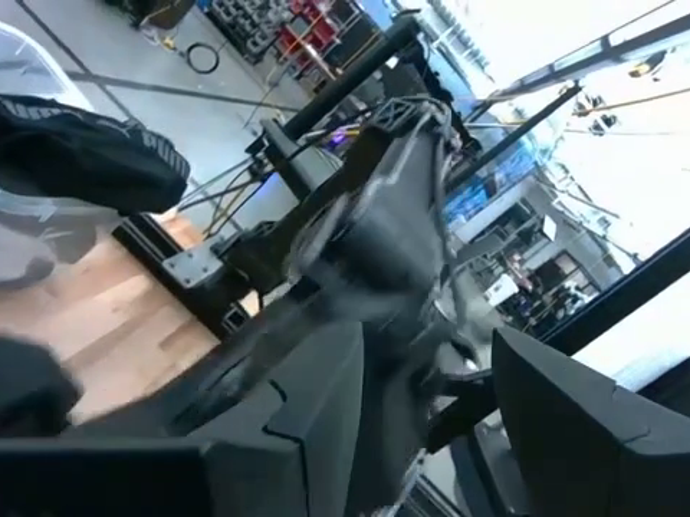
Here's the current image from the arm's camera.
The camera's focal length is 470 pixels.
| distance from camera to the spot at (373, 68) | 110.0 cm |
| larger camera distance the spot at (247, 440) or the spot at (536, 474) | the spot at (536, 474) |
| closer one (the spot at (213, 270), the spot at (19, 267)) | the spot at (19, 267) |
